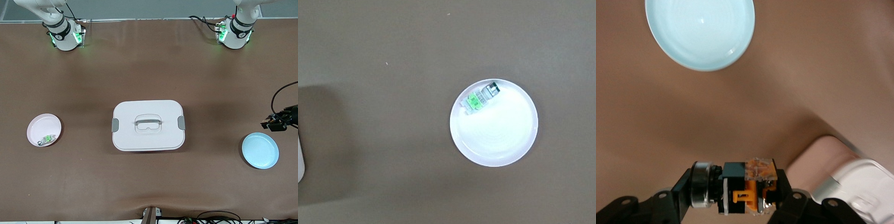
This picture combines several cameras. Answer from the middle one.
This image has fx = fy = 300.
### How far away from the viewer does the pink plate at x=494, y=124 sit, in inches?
Close to 24.8 in.

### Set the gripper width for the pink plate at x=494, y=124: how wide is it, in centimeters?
Close to 18.4 cm.

